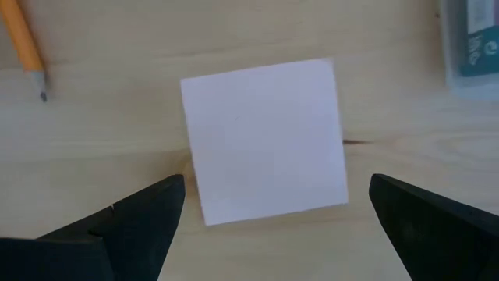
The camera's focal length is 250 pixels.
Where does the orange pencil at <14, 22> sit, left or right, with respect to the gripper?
left
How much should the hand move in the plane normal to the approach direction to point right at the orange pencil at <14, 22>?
124 millimeters left, then 69 millimeters up
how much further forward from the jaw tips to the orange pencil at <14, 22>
35 millimeters
